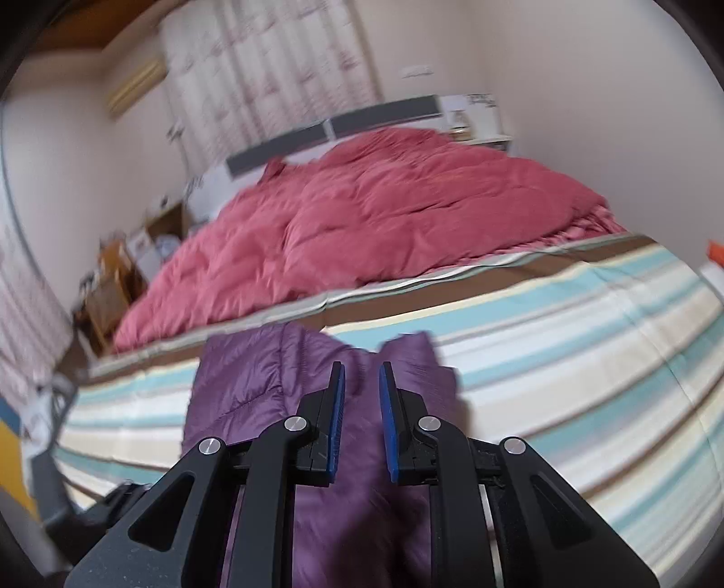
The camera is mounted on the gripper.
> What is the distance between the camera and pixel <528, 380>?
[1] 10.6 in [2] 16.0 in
[1] 10.6 in
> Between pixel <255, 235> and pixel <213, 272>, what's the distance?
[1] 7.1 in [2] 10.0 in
[1] 7.1 in
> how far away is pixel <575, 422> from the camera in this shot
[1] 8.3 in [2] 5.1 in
[1] 8.3 in
